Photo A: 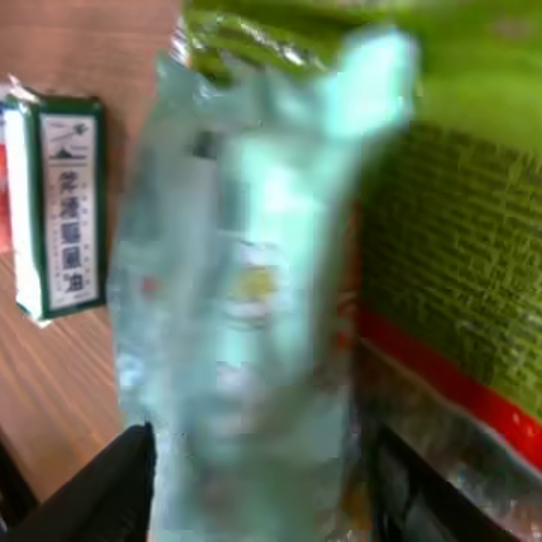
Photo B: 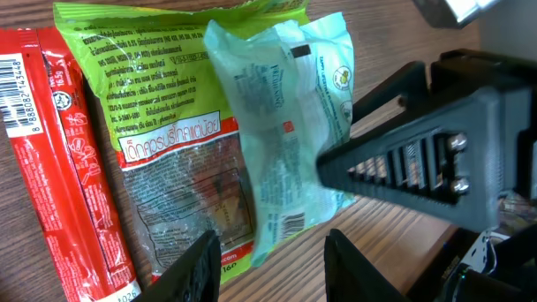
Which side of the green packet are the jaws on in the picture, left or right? right
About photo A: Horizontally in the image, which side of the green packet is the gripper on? right
